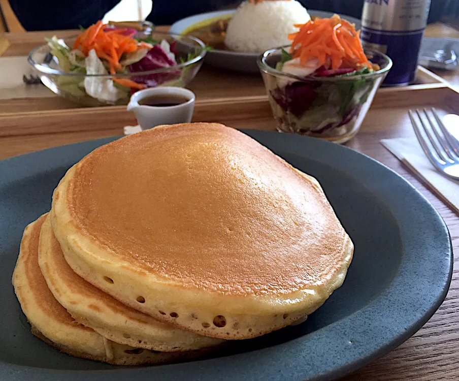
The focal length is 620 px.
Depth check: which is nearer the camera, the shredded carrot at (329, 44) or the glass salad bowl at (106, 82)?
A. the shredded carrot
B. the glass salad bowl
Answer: A. the shredded carrot
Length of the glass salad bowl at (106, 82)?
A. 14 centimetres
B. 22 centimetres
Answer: A. 14 centimetres
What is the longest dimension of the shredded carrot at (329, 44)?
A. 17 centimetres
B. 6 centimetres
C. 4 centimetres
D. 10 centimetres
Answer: B. 6 centimetres
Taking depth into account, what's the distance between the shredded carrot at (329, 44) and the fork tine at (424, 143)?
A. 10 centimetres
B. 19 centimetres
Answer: A. 10 centimetres
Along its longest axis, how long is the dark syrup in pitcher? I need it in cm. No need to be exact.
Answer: 4 centimetres
